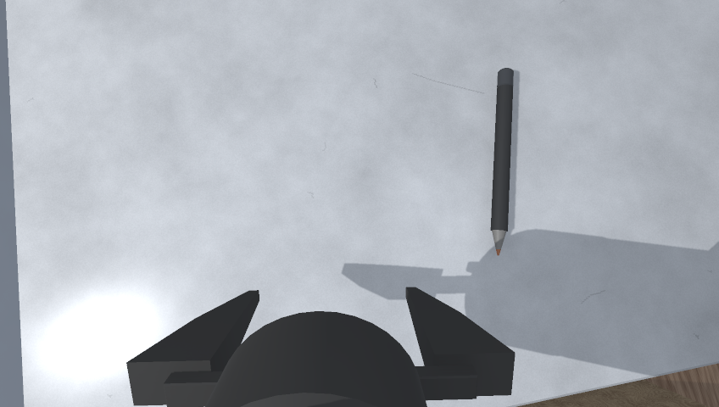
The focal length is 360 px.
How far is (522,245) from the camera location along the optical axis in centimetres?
23.0

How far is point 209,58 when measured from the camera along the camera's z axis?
252 mm

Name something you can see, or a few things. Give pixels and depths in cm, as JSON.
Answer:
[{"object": "pen", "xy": [502, 157], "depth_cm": 22.9}]

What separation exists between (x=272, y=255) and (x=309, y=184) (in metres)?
0.05

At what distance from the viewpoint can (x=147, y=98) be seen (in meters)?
0.25

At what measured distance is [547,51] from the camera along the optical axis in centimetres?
25.1

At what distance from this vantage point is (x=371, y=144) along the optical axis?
0.792ft

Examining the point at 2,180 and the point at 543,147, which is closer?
the point at 543,147

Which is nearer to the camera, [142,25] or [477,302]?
[477,302]

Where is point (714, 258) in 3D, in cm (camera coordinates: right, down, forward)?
(22.7, 3.5, 22.8)

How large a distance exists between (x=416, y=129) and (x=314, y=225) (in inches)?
3.71

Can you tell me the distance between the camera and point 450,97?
0.25 meters

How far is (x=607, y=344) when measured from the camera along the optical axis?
0.22 meters

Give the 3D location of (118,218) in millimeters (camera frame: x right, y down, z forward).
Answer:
(-158, 10, 234)

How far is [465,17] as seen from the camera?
256 mm

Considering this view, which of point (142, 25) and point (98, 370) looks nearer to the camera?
point (98, 370)

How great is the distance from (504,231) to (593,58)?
0.469ft

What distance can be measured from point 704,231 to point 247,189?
298 millimetres
